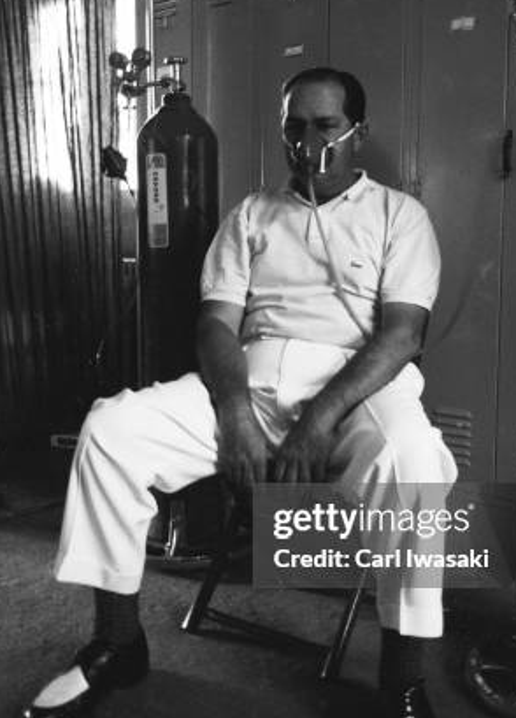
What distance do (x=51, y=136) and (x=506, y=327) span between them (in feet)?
7.70

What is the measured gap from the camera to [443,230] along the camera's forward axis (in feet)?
9.28

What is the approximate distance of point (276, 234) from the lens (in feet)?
7.23

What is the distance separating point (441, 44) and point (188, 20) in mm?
1226

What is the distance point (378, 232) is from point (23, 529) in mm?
1761

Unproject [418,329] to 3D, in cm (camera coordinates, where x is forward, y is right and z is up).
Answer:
(203, 40, 8)

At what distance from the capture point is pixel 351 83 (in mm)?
2166

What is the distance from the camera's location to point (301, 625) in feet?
7.32

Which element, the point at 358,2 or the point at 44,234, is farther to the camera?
the point at 44,234

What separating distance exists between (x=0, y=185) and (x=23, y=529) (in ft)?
5.37

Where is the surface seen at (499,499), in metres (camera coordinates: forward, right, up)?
(2.82, 0.85, -0.49)

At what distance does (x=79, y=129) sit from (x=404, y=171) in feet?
5.81

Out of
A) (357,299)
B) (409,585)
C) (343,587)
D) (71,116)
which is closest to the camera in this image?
(409,585)

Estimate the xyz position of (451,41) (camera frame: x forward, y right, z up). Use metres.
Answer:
(2.72, 0.66, 1.07)

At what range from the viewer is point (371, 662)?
202 centimetres

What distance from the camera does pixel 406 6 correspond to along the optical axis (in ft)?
9.21

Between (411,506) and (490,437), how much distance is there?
1195 mm

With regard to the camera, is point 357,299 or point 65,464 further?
point 65,464

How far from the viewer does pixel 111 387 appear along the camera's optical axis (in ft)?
13.8

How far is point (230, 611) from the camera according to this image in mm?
2324

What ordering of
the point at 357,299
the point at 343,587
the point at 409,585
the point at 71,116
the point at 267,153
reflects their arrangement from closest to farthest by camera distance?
1. the point at 409,585
2. the point at 357,299
3. the point at 343,587
4. the point at 267,153
5. the point at 71,116

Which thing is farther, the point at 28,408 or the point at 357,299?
the point at 28,408

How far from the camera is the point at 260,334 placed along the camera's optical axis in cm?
218
